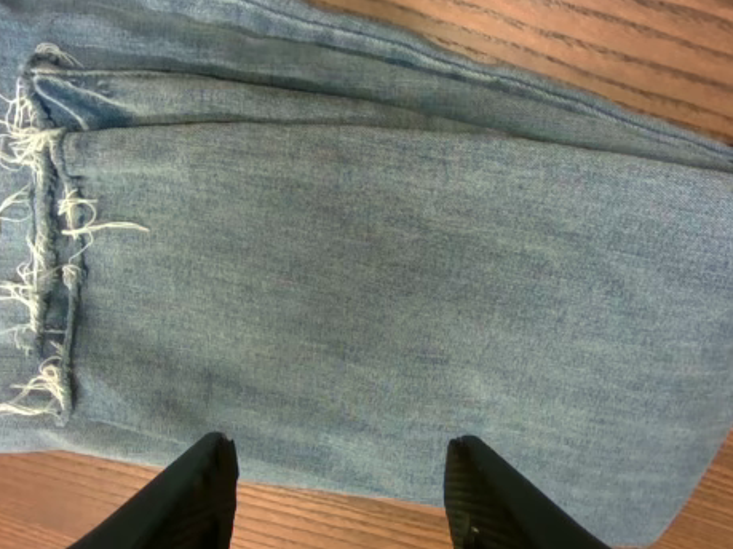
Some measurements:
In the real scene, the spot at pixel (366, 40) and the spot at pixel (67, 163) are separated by 5.3 inches, point to point.
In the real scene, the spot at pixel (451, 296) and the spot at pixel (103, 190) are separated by 6.2 inches, point to point.
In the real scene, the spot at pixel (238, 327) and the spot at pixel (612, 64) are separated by 7.4 inches, point to point.
